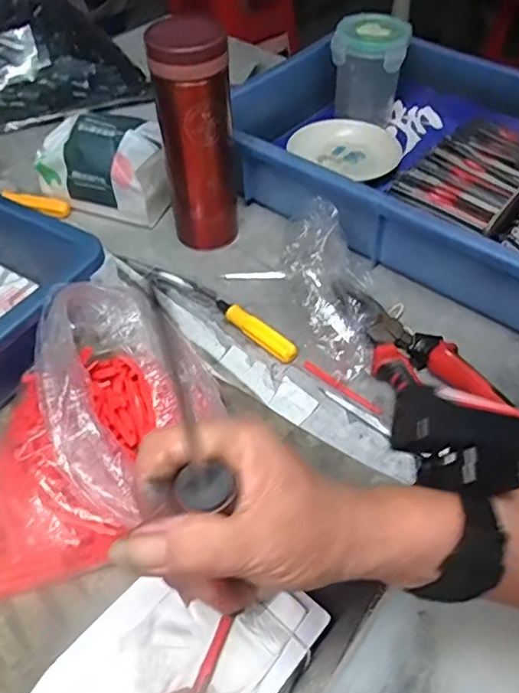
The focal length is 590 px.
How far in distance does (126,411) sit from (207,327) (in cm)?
11.1

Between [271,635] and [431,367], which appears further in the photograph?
[431,367]

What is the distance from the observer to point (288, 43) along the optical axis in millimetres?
2267

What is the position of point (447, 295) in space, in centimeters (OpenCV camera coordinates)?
(16.2, -4.4, 50.5)

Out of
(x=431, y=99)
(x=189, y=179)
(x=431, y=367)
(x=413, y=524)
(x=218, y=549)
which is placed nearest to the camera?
(x=218, y=549)

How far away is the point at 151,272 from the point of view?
0.533 meters

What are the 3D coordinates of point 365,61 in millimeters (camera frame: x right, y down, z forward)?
(111, -298, 612)

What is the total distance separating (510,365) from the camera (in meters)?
0.459

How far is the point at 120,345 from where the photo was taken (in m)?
0.405

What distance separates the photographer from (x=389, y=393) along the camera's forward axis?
1.448ft

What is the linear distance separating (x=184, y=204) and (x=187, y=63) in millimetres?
131

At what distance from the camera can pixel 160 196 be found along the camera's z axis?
1.880ft

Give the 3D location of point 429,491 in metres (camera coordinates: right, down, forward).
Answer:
(0.076, 0.065, 0.264)

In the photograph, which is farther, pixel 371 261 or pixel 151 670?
pixel 371 261

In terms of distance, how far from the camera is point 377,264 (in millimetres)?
536

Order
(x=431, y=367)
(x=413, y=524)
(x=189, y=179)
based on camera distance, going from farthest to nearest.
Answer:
1. (x=189, y=179)
2. (x=431, y=367)
3. (x=413, y=524)

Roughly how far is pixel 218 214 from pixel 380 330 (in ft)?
0.621

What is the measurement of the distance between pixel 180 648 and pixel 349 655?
0.301ft

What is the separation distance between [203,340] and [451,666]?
28.4 centimetres

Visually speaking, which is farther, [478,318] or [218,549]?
[478,318]

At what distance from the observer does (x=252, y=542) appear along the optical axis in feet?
0.688

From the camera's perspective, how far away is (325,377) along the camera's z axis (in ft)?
1.481

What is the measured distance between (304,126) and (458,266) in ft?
0.964
